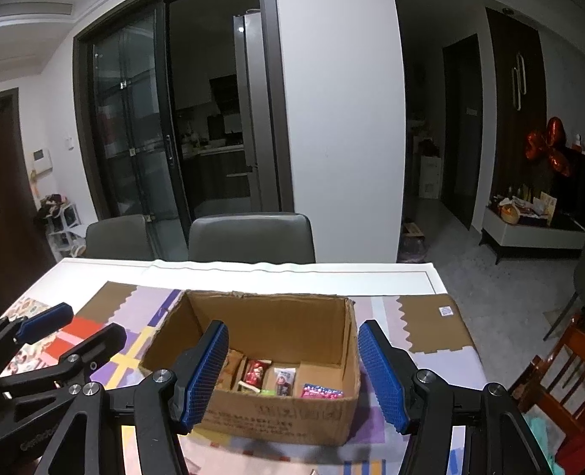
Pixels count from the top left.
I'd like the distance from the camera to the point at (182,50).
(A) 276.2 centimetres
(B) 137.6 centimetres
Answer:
A
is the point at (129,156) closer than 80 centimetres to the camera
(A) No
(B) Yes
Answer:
A
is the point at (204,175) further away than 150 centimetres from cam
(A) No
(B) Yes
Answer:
B
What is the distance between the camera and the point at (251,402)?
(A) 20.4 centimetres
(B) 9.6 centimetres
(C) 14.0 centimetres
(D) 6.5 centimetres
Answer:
A
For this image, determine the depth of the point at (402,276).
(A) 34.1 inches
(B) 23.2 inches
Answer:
B
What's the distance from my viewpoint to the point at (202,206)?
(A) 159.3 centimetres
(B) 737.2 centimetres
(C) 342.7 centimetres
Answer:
C
